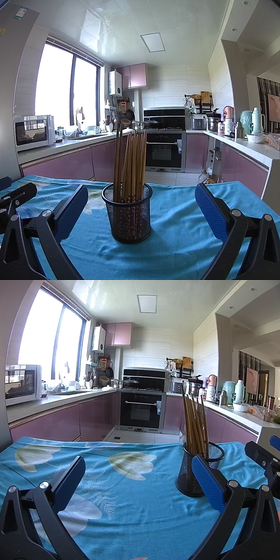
What's the camera depth reading for point 144,529?
Answer: 0.16m.
What's the distance from my viewpoint to point 159,524?
Answer: 0.17m.
is point 102,434 behind point 229,396 depth-wise
Answer: Yes.
Out of point 66,351 and point 153,416, which is closer in?
Answer: Point 66,351.
Checking: how far is point 209,437 from my camera right now?
Answer: 1.22m.
Report the point-to-point distance between point 66,351 and point 209,437.
Answer: 2.32m.
